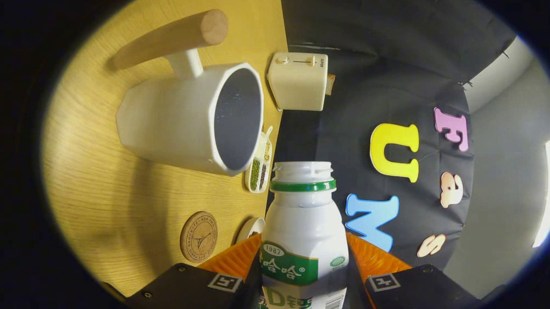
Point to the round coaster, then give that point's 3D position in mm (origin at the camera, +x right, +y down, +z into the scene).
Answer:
(199, 237), at (-105, 122, 200)

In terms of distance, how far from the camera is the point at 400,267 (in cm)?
6.4

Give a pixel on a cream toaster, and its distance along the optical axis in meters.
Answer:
(298, 80), 0.423 meters

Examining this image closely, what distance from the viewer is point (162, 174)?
15.0cm

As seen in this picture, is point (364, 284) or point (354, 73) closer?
point (364, 284)

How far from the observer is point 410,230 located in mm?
571

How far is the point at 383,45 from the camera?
0.626 meters

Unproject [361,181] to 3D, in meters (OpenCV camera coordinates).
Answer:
(0.347, 0.124, 0.663)

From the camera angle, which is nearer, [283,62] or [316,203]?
[316,203]

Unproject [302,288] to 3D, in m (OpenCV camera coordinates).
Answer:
(0.011, 0.087, 0.074)

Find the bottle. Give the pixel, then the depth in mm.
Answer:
(303,249), 79 mm

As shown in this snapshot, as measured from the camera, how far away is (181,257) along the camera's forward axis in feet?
0.526

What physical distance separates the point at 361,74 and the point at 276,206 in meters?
0.919

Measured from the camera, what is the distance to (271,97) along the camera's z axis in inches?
20.72

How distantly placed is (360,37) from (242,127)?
90.5 cm

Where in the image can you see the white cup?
[193, 118]

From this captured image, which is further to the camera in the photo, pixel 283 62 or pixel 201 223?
pixel 283 62

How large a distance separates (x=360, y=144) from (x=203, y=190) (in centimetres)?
65.4

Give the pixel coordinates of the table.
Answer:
[116, 201]

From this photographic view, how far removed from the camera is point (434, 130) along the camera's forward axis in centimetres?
62.6

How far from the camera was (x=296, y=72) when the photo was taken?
412 millimetres

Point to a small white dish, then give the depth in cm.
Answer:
[249,228], 36.7 cm

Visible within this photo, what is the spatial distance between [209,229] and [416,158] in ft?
2.747
